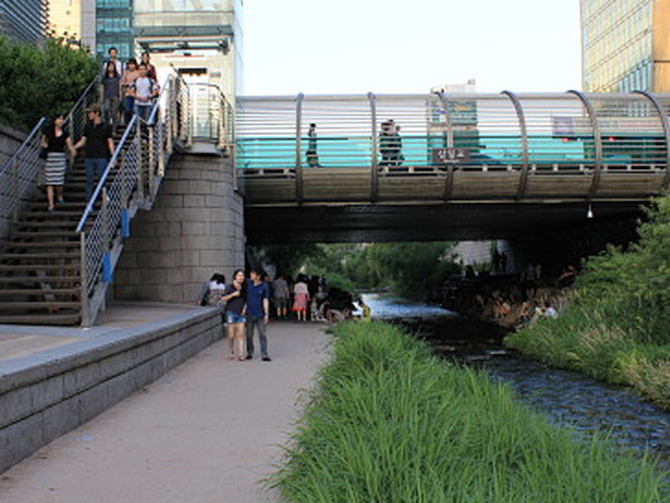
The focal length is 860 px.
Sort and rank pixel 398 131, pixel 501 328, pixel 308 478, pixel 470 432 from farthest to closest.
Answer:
1. pixel 501 328
2. pixel 398 131
3. pixel 470 432
4. pixel 308 478

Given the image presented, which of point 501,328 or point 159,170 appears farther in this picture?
point 501,328

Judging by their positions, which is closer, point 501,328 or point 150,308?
point 150,308

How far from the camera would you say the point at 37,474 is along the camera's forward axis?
6366 mm

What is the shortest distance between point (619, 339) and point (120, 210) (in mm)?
10841

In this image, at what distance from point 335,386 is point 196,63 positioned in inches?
953

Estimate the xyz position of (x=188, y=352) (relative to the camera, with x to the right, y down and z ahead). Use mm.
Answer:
(-2538, 1756, 15237)

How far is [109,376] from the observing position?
9.61 meters

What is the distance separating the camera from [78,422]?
27.2 feet

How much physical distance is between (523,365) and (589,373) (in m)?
2.06

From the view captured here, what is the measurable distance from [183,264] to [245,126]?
6132 millimetres

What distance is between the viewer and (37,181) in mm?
17353

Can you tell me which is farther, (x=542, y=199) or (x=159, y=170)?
(x=542, y=199)

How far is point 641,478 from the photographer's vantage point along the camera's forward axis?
16.1 ft

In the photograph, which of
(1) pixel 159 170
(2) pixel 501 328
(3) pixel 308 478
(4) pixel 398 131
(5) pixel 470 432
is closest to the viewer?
(3) pixel 308 478

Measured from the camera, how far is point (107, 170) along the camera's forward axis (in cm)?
1471

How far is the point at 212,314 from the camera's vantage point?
60.5 feet

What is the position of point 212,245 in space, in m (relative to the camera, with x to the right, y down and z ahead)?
(-2.96, -0.14, 21.14)

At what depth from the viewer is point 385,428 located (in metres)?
5.63

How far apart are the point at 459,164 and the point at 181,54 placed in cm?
1209

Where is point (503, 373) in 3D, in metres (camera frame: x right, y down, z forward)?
(3.60, 2.59, 18.35)

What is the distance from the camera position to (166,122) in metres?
19.4

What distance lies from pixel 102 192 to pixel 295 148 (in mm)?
10837
